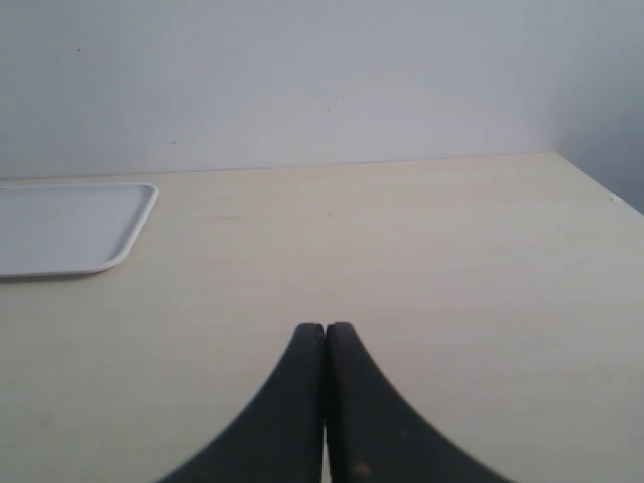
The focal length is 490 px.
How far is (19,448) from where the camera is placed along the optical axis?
0.319m

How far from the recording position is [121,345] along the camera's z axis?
397 millimetres

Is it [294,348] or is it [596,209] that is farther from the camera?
[596,209]

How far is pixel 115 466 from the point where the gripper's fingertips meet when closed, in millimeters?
255

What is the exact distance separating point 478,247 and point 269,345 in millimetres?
250

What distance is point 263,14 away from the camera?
0.603 meters

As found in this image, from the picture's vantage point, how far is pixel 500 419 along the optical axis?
0.336 m

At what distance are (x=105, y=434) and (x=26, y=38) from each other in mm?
491

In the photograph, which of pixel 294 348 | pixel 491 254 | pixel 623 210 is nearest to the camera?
pixel 294 348

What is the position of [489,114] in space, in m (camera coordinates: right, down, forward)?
(0.235, -0.150, 0.693)

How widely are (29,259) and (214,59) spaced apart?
1.028 feet

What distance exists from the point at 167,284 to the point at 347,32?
37.7cm

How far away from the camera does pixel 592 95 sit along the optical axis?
0.692 m

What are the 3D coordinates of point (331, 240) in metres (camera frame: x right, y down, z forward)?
(0.012, 0.020, 0.530)

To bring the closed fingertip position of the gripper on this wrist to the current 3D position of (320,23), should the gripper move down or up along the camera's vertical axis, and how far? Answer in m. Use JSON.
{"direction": "up", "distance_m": 0.278}

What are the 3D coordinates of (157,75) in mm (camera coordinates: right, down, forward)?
(-205, -184, 628)

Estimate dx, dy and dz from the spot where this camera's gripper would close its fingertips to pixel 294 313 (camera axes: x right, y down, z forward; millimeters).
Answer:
(-24, 45, 309)

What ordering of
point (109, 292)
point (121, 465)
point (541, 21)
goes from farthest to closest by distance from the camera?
point (541, 21) > point (109, 292) > point (121, 465)

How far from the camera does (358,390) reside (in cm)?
8.5

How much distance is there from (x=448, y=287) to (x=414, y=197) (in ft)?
0.595

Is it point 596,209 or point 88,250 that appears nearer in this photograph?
point 88,250

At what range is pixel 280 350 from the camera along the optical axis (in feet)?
1.281

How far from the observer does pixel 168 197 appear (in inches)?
24.52

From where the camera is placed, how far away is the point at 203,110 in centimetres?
65.6

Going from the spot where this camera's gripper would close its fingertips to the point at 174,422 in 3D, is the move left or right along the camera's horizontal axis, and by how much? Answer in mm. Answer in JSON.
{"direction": "left", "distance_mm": 99}

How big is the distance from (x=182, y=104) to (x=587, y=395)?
0.546 m
